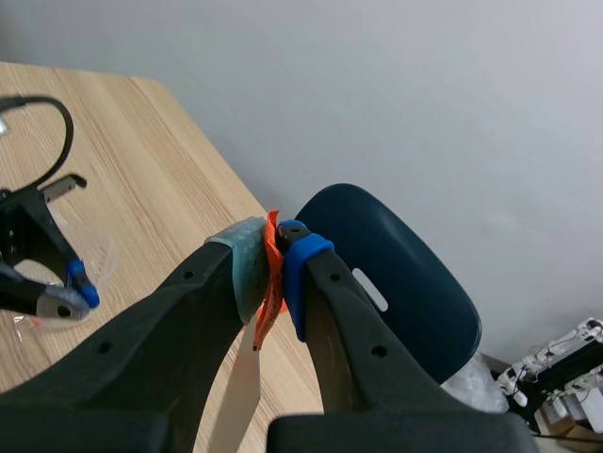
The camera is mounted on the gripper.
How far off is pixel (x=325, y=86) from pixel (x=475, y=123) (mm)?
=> 444 mm
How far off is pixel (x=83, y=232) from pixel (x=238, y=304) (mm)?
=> 483 mm
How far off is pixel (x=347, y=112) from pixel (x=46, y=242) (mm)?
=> 939 mm
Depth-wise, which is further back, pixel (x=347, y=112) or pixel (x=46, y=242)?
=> Pixel (x=347, y=112)
